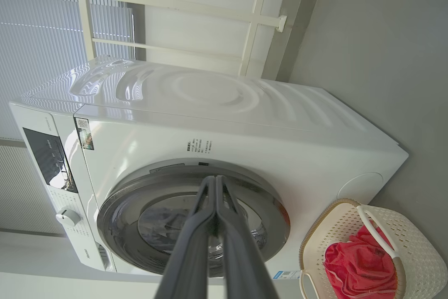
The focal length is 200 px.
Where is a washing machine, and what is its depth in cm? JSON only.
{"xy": [136, 127], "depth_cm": 39.7}
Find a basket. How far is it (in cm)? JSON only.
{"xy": [418, 262], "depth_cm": 33.7}
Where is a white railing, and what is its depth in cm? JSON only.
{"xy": [254, 18], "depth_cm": 109.0}
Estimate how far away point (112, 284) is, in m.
1.851
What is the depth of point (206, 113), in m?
0.467
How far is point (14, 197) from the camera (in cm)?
182.0
